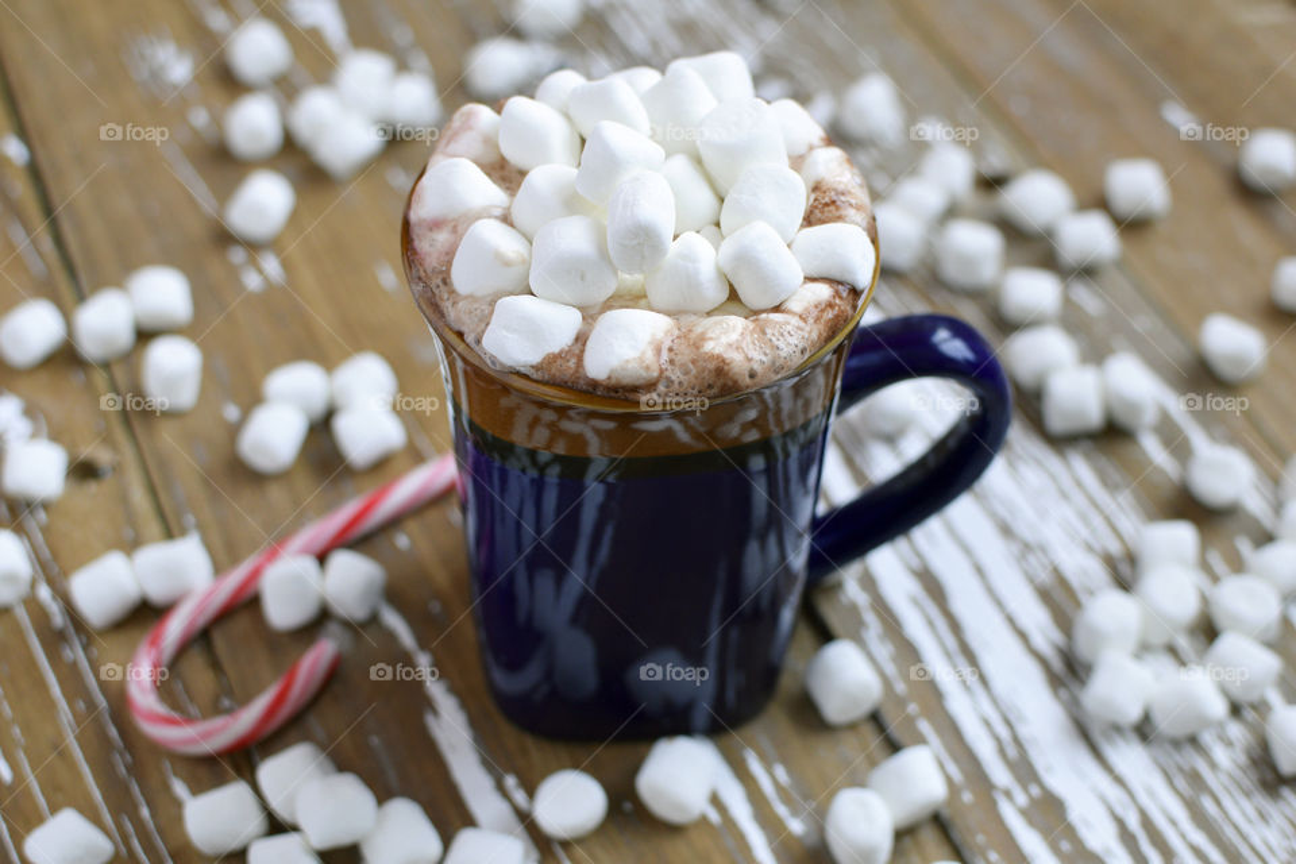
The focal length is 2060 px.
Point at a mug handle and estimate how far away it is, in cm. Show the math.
Pixel: (945, 455)
Endpoints: (816, 579), (964, 323)
Size in the image = √((964 − 816)² + (579 − 323)²) = 296 px
Physical size ≈ 5.5 cm
Depth = focal length × physical size / size in the image = 2060 × 5.5 / 296 = 38.3 cm
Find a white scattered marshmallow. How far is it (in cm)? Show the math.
Pixel: (224, 818)
Endpoints: (185, 829), (263, 809)
Size in the image = √((263 − 185)² + (829 − 809)²) = 81 px
Physical size ≈ 1.6 cm
Depth = focal length × physical size / size in the image = 2060 × 1.6 / 81 = 40.7 cm
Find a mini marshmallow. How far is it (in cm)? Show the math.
Pixel: (454, 192)
Endpoints: (409, 201), (502, 189)
Size in the image = √((502 − 409)² + (201 − 189)²) = 94 px
Physical size ≈ 1.6 cm
Depth = focal length × physical size / size in the image = 2060 × 1.6 / 94 = 35.1 cm
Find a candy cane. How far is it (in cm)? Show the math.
Pixel: (239, 594)
Endpoints: (150, 737), (447, 454)
Size in the image = √((447 − 150)² + (737 − 454)²) = 410 px
Physical size ≈ 8.5 cm
Depth = focal length × physical size / size in the image = 2060 × 8.5 / 410 = 42.7 cm
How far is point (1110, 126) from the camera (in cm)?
53.3
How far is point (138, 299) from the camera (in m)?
0.474
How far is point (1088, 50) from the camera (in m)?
0.550
